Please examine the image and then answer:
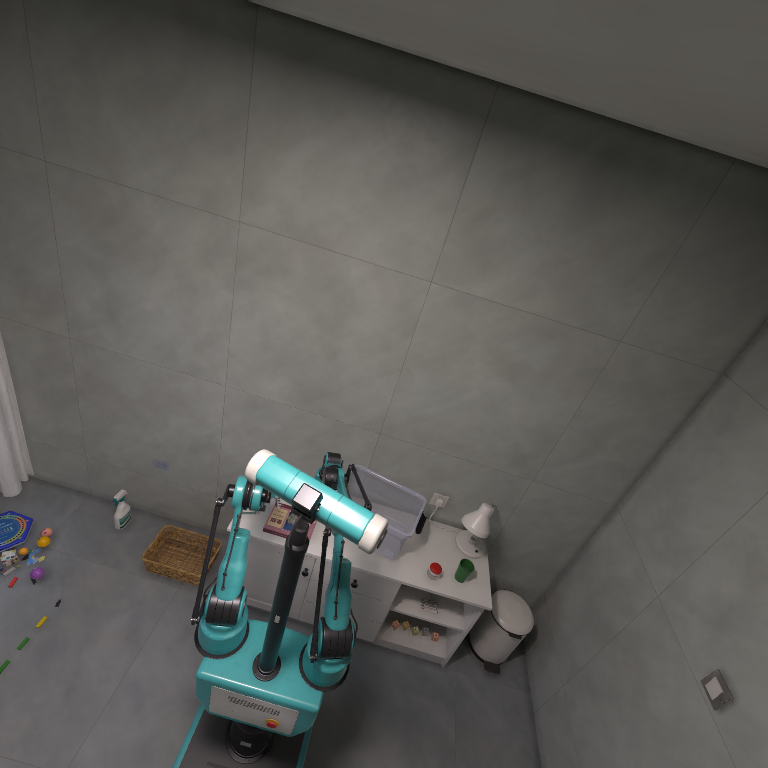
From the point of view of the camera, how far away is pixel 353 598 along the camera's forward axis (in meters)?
2.107

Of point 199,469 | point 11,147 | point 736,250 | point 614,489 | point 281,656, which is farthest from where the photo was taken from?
point 199,469

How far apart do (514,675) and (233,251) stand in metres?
2.688

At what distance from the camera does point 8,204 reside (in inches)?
69.65

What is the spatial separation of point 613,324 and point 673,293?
0.732 ft

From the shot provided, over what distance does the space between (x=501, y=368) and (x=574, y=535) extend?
1095mm

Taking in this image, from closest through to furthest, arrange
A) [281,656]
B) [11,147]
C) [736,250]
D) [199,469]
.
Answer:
[281,656] → [736,250] → [11,147] → [199,469]

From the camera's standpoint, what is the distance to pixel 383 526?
0.940 m

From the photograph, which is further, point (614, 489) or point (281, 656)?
point (614, 489)

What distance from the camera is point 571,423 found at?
190.9 centimetres

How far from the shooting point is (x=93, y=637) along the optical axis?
6.638ft

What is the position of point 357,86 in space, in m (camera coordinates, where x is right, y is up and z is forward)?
(-0.088, 0.988, 1.394)

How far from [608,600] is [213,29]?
276.3 cm

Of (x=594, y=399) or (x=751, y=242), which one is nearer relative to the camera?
(x=751, y=242)

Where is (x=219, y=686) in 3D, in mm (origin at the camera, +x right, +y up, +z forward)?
(-507, -933, 1295)

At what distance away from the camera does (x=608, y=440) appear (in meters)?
1.925

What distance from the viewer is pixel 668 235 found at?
148.2 centimetres

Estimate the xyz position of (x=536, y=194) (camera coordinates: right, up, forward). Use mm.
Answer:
(536, 666, 1477)

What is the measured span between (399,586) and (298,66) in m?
2.142

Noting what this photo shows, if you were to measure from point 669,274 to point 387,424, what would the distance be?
51.14 inches

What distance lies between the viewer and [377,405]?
2.008 meters

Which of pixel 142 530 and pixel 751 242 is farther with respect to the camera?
pixel 142 530

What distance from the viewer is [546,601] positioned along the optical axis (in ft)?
8.116
